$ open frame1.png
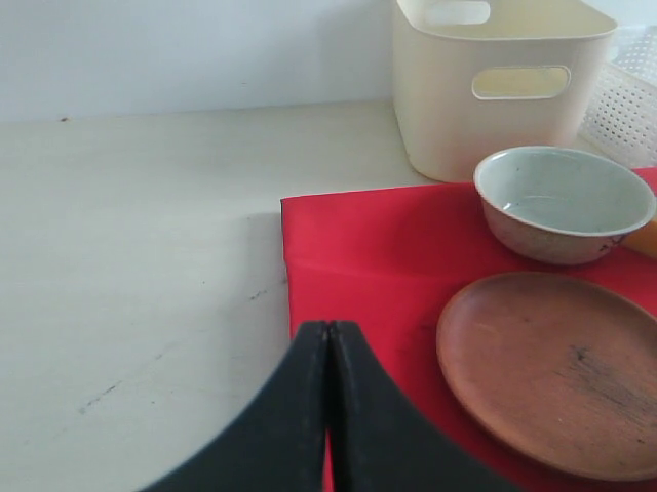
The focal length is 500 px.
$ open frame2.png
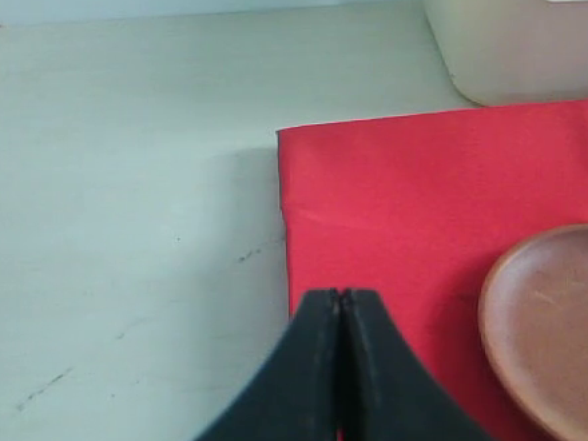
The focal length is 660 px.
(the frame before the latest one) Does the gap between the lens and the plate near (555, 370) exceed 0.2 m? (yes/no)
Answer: Yes.
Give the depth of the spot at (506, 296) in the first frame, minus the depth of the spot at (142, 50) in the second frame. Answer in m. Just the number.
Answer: -0.240
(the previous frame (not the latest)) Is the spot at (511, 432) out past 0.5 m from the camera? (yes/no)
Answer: No.
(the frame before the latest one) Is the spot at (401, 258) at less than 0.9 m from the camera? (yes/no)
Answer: Yes.
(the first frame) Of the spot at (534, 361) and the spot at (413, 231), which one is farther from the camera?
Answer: spot at (413, 231)
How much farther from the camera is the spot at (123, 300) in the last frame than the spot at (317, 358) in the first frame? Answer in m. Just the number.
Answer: 0.263
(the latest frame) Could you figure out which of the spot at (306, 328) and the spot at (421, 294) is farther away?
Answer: spot at (421, 294)
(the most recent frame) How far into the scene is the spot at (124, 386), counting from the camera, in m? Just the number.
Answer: 0.318
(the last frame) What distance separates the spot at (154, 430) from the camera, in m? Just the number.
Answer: 0.299
